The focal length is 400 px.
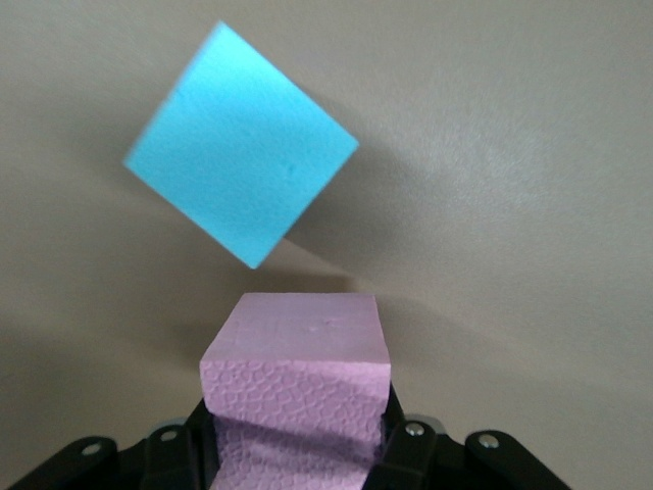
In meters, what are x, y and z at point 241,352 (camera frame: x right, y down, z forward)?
(-0.028, 0.034, 0.125)

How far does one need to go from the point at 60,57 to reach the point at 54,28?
0.01 m

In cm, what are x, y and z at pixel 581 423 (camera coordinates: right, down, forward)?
(13.6, 9.5, 21.1)

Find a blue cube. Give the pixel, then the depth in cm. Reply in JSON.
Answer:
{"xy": [241, 158], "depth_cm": 12.9}

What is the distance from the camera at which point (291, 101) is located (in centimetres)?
12.6

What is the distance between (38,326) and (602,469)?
0.32 m

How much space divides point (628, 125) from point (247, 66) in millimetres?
170

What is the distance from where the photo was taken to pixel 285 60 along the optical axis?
17.9 centimetres

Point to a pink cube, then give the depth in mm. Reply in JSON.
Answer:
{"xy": [296, 357], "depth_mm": 123}

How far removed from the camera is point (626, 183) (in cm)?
18.3

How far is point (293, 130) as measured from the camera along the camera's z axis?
5.02 inches

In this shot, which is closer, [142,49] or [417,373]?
[142,49]

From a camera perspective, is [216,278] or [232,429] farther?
[216,278]

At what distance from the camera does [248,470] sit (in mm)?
128

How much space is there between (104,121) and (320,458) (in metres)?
0.18

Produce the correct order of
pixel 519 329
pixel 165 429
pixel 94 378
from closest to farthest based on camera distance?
pixel 165 429 → pixel 519 329 → pixel 94 378

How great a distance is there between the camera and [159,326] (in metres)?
0.21

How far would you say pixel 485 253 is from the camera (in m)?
0.19

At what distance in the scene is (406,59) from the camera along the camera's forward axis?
17.7 centimetres
